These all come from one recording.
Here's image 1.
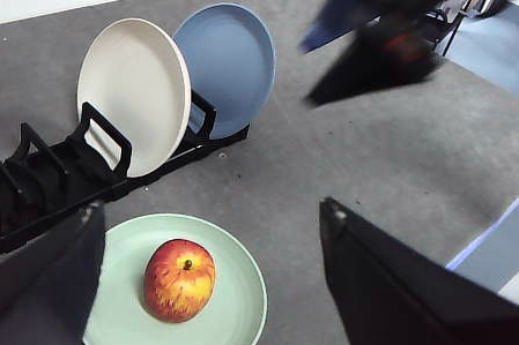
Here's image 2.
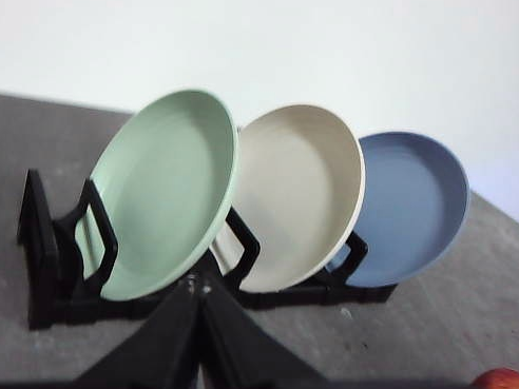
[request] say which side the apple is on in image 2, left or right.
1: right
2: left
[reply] 1
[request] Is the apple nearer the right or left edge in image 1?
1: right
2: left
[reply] 2
